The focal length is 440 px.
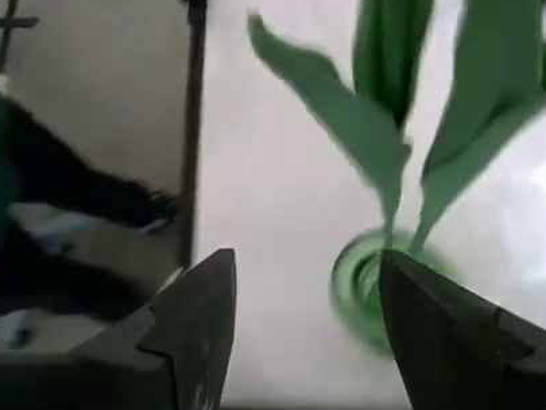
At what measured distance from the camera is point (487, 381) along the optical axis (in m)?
0.063

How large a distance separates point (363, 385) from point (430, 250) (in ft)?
0.361

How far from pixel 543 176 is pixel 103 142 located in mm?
1684

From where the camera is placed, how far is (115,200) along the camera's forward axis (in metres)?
1.086

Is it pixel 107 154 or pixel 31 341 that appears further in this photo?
pixel 107 154

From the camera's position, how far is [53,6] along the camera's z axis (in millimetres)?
2126

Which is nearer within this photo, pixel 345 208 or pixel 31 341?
pixel 345 208

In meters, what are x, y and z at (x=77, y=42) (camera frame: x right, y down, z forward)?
(-0.905, -0.752, 1.975)

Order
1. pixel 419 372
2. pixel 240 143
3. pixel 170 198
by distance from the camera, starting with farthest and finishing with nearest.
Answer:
pixel 170 198
pixel 240 143
pixel 419 372

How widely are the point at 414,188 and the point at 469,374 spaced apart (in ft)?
0.939

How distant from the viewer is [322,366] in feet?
1.082

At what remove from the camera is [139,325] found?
0.067 meters

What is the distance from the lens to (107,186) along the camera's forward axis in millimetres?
1045

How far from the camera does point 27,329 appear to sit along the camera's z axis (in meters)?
1.536

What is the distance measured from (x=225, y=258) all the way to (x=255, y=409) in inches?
11.01

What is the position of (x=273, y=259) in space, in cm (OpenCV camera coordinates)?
(0.0, 4.6, 36.7)

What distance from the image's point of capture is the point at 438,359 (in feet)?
0.250

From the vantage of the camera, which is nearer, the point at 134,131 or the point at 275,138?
the point at 275,138

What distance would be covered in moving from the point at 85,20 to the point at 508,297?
7.218 ft

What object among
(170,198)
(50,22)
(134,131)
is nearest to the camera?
(170,198)

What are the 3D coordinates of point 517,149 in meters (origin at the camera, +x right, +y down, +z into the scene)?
(0.181, -0.041, 0.322)

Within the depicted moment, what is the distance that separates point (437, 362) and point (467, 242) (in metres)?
0.266

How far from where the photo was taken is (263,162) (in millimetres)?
395
